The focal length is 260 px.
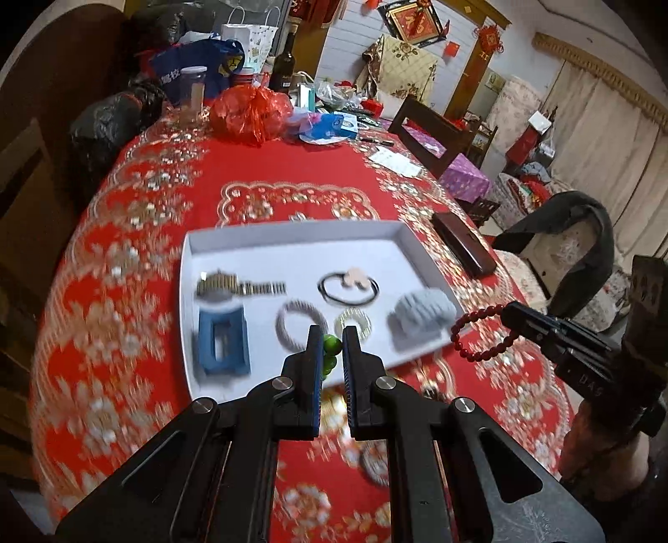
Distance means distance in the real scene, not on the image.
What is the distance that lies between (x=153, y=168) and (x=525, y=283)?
144.9 cm

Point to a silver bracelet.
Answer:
(375, 468)

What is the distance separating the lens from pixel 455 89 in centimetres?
240.8

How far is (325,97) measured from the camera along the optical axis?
79.8 centimetres

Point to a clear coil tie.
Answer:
(352, 322)

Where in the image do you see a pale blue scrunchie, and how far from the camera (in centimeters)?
(421, 315), 28.1 centimeters

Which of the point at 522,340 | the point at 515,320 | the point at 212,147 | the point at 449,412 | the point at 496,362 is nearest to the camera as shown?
the point at 449,412

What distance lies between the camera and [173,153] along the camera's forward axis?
0.45m

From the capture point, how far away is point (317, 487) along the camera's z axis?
0.585 feet

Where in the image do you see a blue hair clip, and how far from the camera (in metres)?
(223, 341), 0.246 metres

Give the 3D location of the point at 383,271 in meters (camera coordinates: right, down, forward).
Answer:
(0.077, -0.003, 0.370)

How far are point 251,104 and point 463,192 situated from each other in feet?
6.86

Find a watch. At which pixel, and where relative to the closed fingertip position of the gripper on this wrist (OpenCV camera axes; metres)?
[234,288], offset (-0.108, -0.018, 0.146)

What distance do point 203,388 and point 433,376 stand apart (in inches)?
10.27

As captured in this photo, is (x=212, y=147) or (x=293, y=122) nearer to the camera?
(x=212, y=147)

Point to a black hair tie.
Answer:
[348, 286]

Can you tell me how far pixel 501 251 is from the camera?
1.12 meters

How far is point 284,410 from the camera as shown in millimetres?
71

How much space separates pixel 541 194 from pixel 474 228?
257.1cm

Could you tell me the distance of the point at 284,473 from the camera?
0.18m

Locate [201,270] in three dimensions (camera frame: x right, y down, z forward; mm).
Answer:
(-162, -5, 293)

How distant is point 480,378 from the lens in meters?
0.29

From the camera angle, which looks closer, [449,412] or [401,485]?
[401,485]
